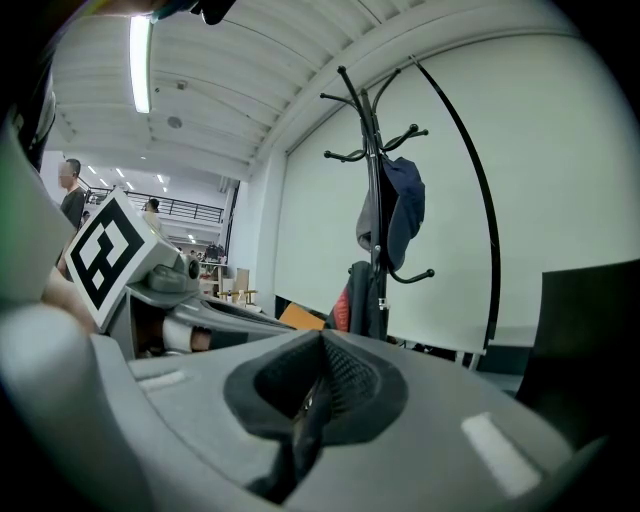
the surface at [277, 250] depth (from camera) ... 165 cm
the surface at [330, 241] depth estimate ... 102 cm
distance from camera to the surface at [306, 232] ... 124 cm
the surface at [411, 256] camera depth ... 61 cm
